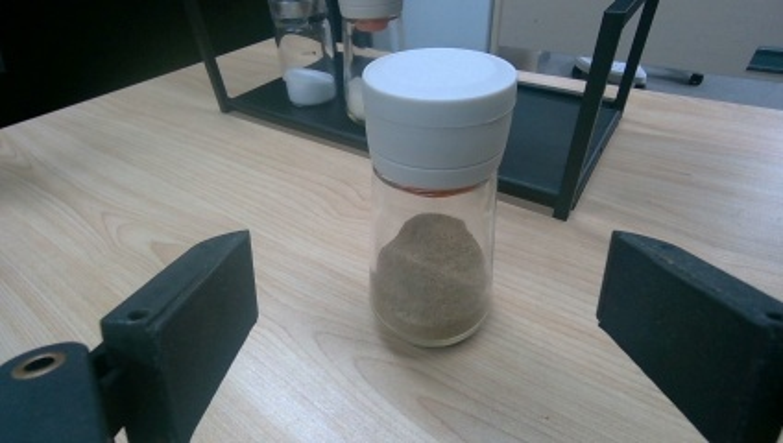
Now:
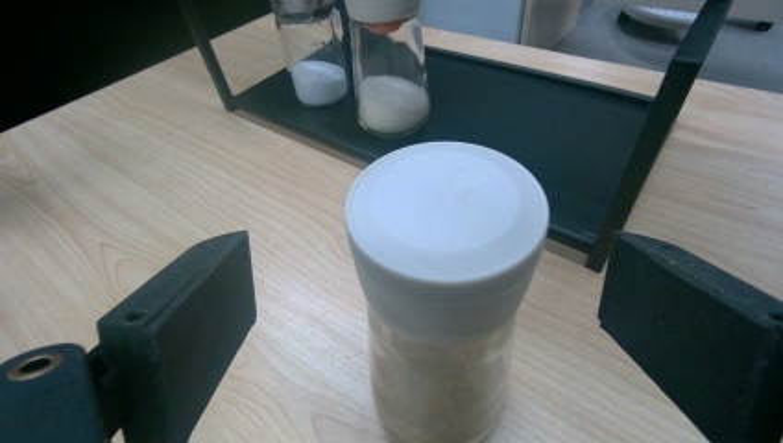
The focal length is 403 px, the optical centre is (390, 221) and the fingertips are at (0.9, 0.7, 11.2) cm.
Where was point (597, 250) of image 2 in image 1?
[559, 202]
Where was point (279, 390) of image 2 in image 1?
[282, 315]
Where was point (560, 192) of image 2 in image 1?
[525, 162]
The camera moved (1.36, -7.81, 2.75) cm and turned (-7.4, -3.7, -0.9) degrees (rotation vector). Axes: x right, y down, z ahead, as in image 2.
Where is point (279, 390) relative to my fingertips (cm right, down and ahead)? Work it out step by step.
In image 1: (282, 315)
Lens distortion: small
With the camera's turn undone = (282, 315) rotated by (7.4, 3.7, 0.9) degrees = (310, 259)
Parallax in y = 259 - 390 = -131 px
Pixels from centre = 259 - 221 = 38 px
Depth = (focal length · move down - pixels from centre · move ahead) / parallax = (403 · (-7.81) - 38 · 2.75) / (-131) = (-3147.43 - 104.5) / (-131) = -3251.93 / (-131) = 24.8 cm
Right of the camera = (x - centre x) · depth / focal length = (279 - 390) · 24.8 / 403 = -6.8 cm
Down from the camera = (y - centre y) · depth / focal length = (390 - 221) · 24.8 / 403 = 10.4 cm
From the fingertips = (right, down, depth) - fingertips = (-6.8, 10.4, 24.8) - (0.9, 0.7, 11.2) = (-7.7, 9.7, 13.6) cm
Would the fingertips close on that exact spot? no
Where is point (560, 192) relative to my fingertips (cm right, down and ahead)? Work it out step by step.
In image 1: (525, 162)
Lens distortion: small
With the camera's turn undone = (525, 162) rotated by (7.4, 3.7, 0.9) degrees = (560, 108)
Parallax in y = 108 - 192 = -84 px
Pixels from centre = 108 - 221 = -113 px
Depth = (focal length · move down - pixels from centre · move ahead) / parallax = (403 · (-7.81) - (-113) · 2.75) / (-84) = (-3147.43 - (-310.75)) / (-84) = -2836.68 / (-84) = 33.8 cm
Right of the camera = (x - centre x) · depth / focal length = (560 - 390) · 33.8 / 403 = 14.3 cm
Down from the camera = (y - centre y) · depth / focal length = (192 - 221) · 33.8 / 403 = -2.4 cm
From the fingertips = (right, down, depth) - fingertips = (14.3, -2.4, 33.8) - (0.9, 0.7, 11.2) = (13.4, -3.1, 22.6) cm
Would the fingertips close on that exact spot? no
